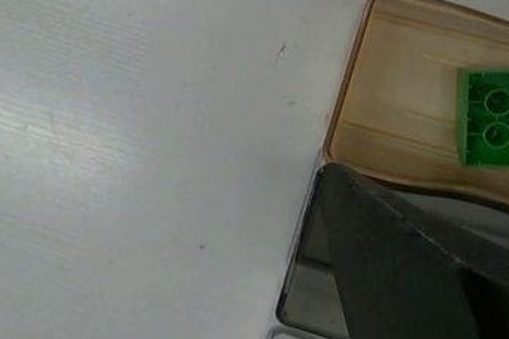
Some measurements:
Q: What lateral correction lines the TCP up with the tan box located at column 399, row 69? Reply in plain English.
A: 4.9 inches to the right.
